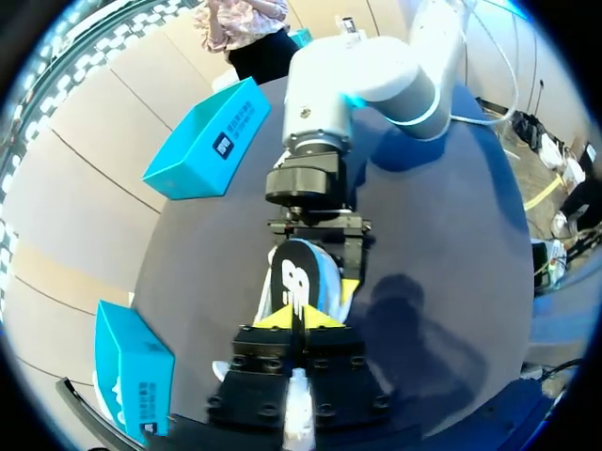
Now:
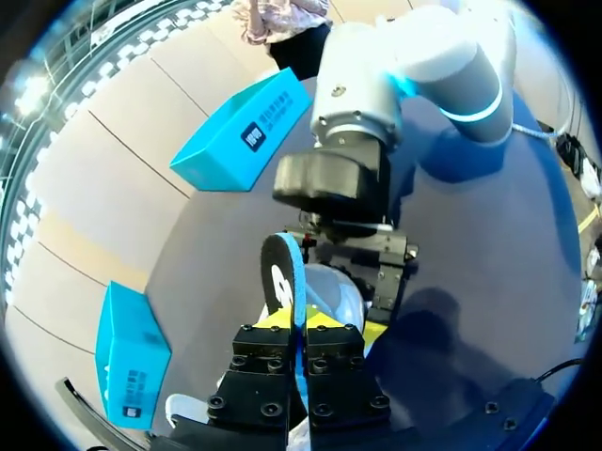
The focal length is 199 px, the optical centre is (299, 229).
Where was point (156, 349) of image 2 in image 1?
[160, 356]
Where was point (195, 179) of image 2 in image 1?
[167, 190]
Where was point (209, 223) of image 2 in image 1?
[188, 229]
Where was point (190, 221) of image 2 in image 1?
[168, 230]
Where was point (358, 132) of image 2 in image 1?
[321, 143]
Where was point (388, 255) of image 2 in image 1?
[349, 229]
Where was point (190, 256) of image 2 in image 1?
[175, 263]
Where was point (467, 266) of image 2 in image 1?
[415, 234]
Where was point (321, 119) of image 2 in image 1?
[292, 136]
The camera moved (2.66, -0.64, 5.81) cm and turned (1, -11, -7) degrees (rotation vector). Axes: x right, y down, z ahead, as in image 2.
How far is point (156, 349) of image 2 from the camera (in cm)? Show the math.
In image 1: (160, 356)
Lens distortion: too large to triangulate
Estimated depth ~ 27.9 cm
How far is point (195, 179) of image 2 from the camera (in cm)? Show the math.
In image 1: (167, 190)
Lens distortion: too large to triangulate
Estimated depth ~ 50.2 cm
